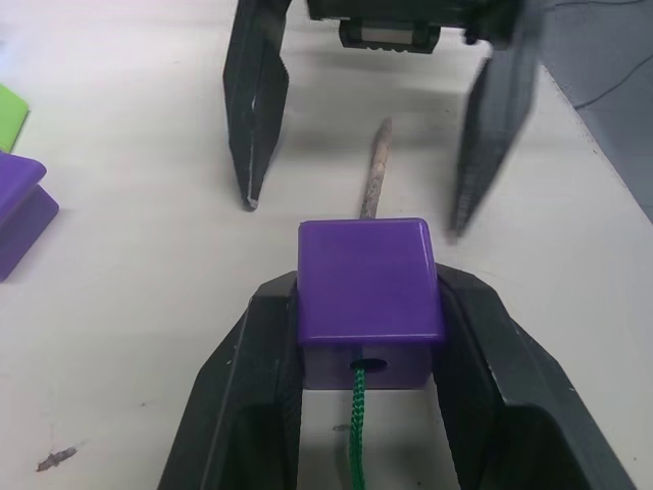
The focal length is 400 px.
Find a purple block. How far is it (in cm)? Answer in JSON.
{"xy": [368, 296], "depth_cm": 7.8}
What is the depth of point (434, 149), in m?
0.146
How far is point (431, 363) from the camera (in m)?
0.081
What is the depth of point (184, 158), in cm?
14.1
